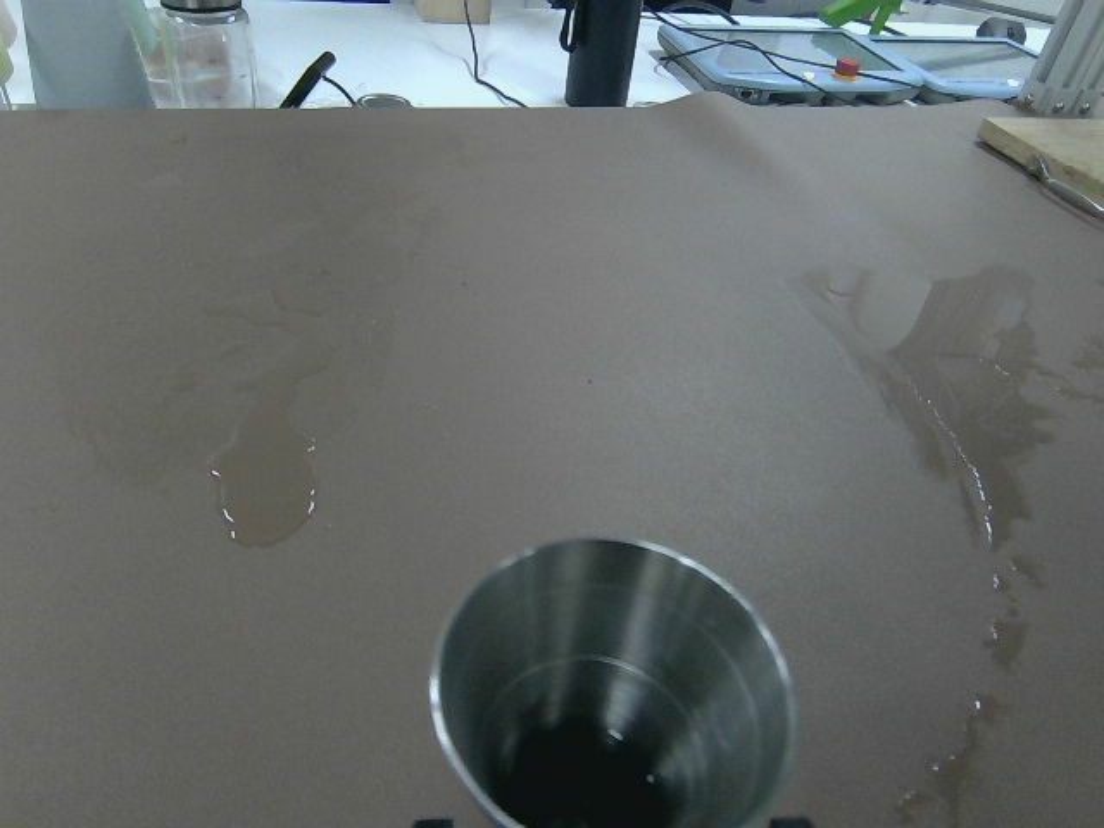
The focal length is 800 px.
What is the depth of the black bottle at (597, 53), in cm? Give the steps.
True span ≈ 6.8 cm
Edge pixels: (570, 53), (633, 53)
Apparent span = 633 - 570 = 63 px
Distance from the camera = focal length × true span / apparent span = 800 × 6.8 / 63 = 86.3 cm
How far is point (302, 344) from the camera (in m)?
0.344
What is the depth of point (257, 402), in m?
0.313
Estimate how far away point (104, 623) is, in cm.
23.2
